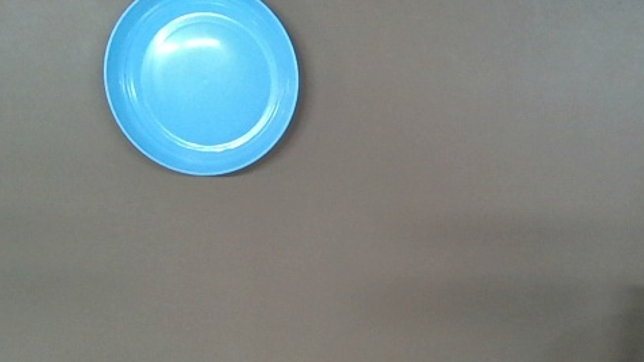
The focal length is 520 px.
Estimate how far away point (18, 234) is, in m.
0.58
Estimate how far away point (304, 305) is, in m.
0.61
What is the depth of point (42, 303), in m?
0.60
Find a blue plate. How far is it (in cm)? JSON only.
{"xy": [201, 74], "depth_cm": 55.1}
